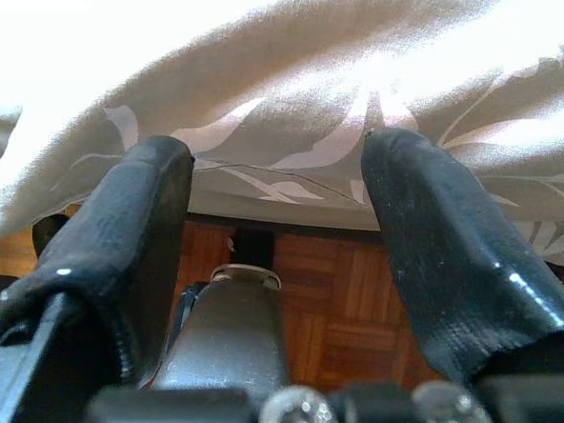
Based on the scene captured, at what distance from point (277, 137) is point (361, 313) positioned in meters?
0.681

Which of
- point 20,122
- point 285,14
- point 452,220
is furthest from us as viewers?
point 20,122

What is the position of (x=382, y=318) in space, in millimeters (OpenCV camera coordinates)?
(197, 210, 751)

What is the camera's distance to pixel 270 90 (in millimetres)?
117

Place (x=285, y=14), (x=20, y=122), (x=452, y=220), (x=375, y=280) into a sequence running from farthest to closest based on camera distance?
(x=375, y=280) > (x=20, y=122) > (x=285, y=14) > (x=452, y=220)

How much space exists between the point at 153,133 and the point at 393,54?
0.266 feet

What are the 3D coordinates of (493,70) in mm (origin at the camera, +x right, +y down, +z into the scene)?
(62, -41, 110)

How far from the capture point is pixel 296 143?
0.126m

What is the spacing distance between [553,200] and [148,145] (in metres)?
0.154

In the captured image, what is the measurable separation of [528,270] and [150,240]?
58 mm

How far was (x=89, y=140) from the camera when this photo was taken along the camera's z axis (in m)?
0.125

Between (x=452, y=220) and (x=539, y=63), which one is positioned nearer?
(x=452, y=220)

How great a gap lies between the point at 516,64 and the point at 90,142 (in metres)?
0.134

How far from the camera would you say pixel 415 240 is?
0.235ft

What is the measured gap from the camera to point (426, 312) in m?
0.070

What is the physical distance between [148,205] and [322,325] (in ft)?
2.395

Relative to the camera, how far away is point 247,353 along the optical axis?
0.197 meters

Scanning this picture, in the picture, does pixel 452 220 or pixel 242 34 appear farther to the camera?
pixel 242 34

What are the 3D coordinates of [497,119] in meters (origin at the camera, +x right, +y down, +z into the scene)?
(0.069, -0.030, 0.121)

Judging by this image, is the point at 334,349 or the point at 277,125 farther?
the point at 334,349

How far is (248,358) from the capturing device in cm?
19.4

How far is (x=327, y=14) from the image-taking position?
102 millimetres

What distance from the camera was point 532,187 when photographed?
14.3cm
